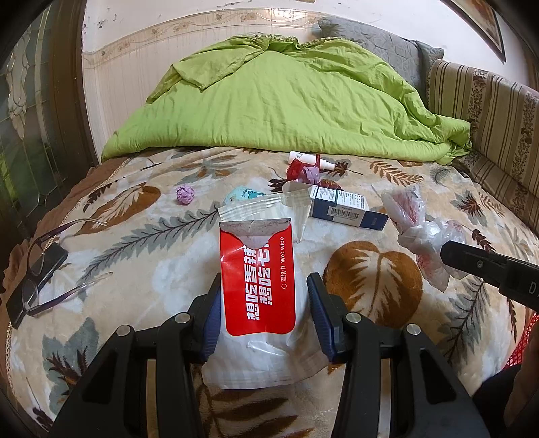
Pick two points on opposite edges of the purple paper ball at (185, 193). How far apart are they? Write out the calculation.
Real size: about 3.1 cm
Endpoints: (185, 184), (185, 205)
Apparent size = 205 - 184 = 21 px
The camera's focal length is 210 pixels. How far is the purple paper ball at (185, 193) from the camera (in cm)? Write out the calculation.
Depth = focal length * real size / apparent size = 210 * 3.1 / 21 = 31.0 cm
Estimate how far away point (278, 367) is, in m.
0.09
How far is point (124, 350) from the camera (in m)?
0.05
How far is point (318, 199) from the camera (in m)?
0.26
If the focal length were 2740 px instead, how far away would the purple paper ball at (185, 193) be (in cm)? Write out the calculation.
Depth = focal length * real size / apparent size = 2740 * 3.1 / 21 = 404.5 cm
